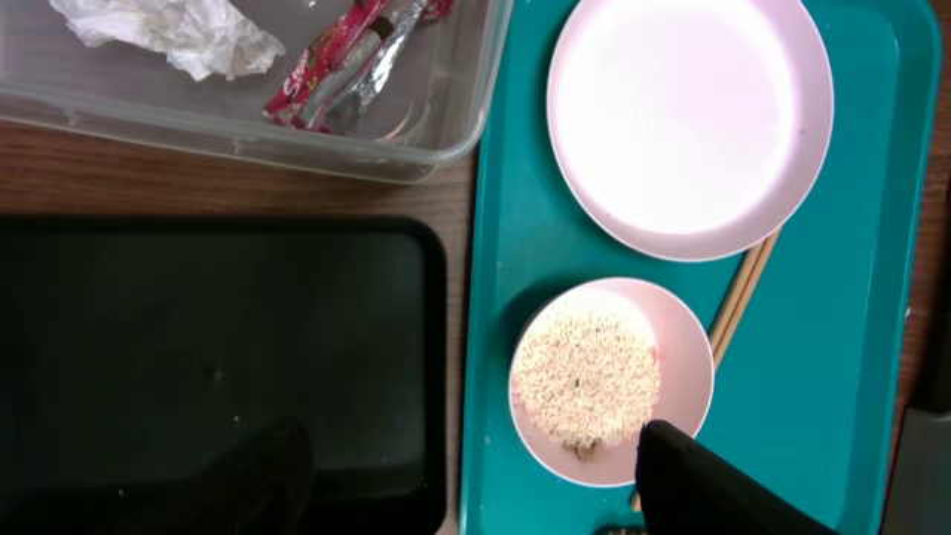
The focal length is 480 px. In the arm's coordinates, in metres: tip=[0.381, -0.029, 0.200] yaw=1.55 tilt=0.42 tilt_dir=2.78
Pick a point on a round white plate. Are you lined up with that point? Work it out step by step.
Round white plate: at (691, 79)
Going straight down, the gripper lands at: (426, 304)
Offset right in the picture ≈ 0.169 m
Offset up in the picture ≈ 0.146 m
Picture right, in the arm's axes = (cos(yaw), sin(yaw)) = (cos(1.55), sin(1.55)) = (0.021, 1.000)
Picture up, in the arm's axes = (-sin(yaw), cos(yaw)) = (-1.000, 0.021)
Move = offset right × picture right + offset up × picture up = 0.169 × (0.021, 1.000) + 0.146 × (-1.000, 0.021) = (-0.142, 0.172) m
New position = tip + move = (0.381, -0.029) + (-0.142, 0.172) = (0.239, 0.143) m
Distance to move = √((-0.142)² + 0.172²) = 0.223 m
Lined up (within 0.02 m)? 0.223 ≥ 0.02, so no
